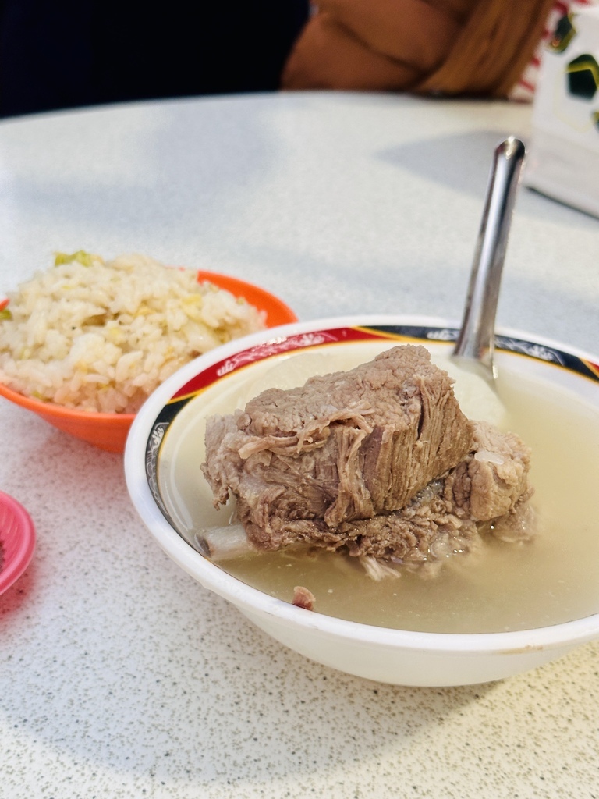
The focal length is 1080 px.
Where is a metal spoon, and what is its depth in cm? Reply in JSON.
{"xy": [490, 261], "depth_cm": 37.2}
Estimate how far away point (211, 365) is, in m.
0.351
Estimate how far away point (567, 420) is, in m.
0.354
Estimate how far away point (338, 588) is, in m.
0.294
